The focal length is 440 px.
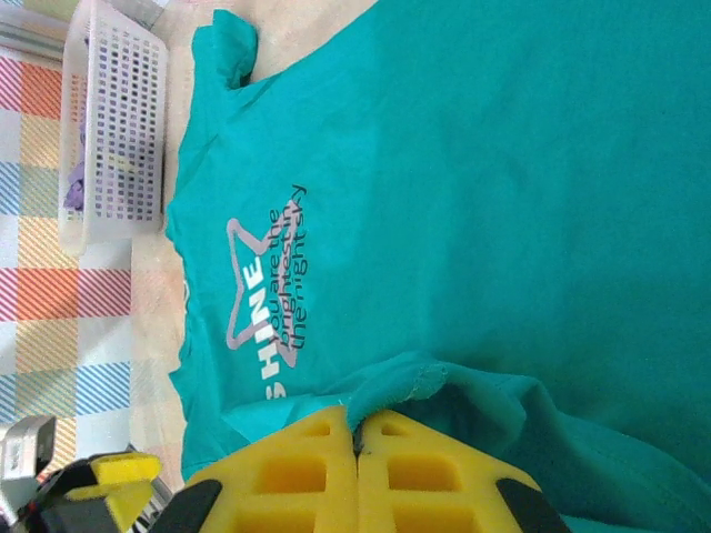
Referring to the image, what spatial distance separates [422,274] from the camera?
0.827 ft

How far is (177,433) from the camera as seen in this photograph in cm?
58.1

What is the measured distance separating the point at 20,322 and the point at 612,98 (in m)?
0.862

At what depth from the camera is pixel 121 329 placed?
81.4 cm

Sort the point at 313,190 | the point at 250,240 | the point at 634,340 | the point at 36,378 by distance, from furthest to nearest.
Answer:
the point at 36,378, the point at 250,240, the point at 313,190, the point at 634,340

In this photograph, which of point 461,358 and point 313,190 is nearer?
point 461,358

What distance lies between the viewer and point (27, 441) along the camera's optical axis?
36.0 centimetres

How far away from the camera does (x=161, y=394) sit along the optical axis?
24.98 inches

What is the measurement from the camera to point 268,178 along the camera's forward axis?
387mm

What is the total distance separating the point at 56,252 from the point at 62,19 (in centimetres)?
37.6

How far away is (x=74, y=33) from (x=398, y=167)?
0.677 meters

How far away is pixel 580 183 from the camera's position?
0.190 m

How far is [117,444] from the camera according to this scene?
2.637 feet

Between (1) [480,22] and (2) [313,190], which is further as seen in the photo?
(2) [313,190]

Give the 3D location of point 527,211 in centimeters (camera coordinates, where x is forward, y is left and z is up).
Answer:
(20.7, -8.4, 2.7)

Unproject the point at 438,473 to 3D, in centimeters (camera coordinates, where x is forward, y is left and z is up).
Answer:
(7.1, -1.4, -3.4)

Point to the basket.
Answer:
(111, 122)

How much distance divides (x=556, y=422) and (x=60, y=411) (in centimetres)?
84.5
